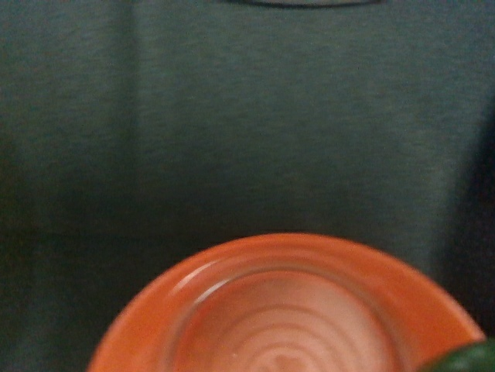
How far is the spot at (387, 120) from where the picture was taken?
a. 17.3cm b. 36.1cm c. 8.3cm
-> a.
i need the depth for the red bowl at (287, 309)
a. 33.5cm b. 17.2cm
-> b.
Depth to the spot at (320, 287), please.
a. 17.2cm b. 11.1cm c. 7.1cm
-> a.
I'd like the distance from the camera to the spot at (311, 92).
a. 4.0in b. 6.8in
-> b.
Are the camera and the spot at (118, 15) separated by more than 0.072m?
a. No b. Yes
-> b.
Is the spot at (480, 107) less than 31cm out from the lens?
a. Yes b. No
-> a.
